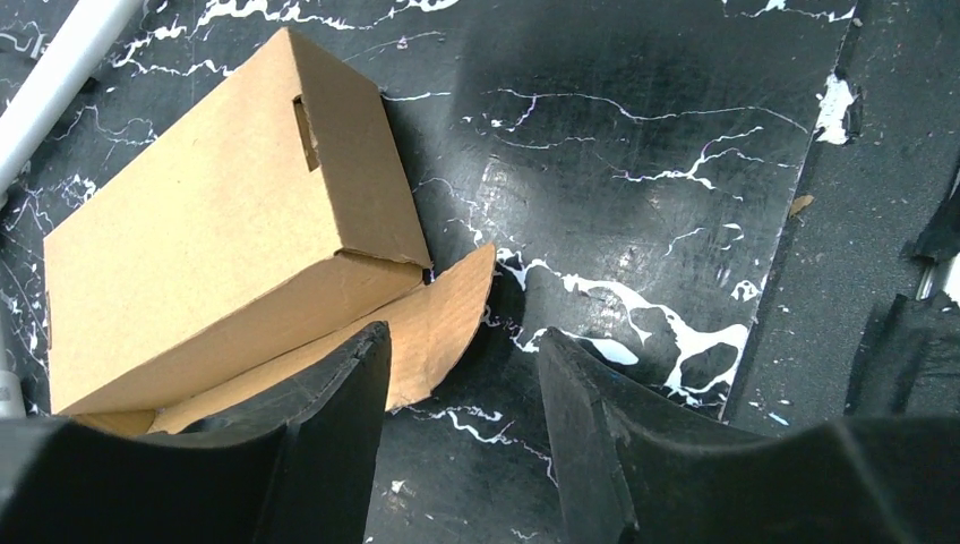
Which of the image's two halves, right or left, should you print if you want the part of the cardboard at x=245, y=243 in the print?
Left
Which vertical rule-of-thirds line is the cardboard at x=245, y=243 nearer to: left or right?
Left
